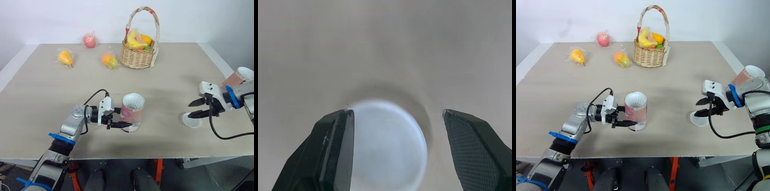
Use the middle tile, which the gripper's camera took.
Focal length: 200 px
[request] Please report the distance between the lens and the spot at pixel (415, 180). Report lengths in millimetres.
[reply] 112 millimetres.
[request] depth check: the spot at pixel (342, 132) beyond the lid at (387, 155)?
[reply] No.
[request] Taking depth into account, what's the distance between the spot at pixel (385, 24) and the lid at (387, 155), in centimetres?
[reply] 8.3 centimetres.
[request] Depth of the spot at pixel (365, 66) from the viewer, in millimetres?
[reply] 126 millimetres.
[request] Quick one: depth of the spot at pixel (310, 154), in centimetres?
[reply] 6.1 centimetres.
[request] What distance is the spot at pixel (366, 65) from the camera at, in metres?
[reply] 0.127 metres.
